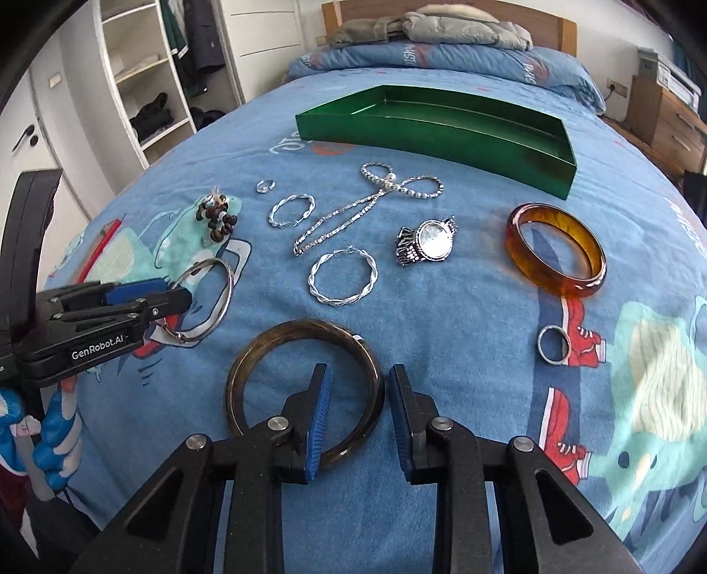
Checking the empty green tray at <442, 126> against the surface at <280, 73>, the farther from the camera turns out to be the surface at <280, 73>.
The estimated depth of the surface at <383, 242> from the camera is 17 centimeters.
The distance from the camera to the watch at <431, 240> is 15 centimeters.
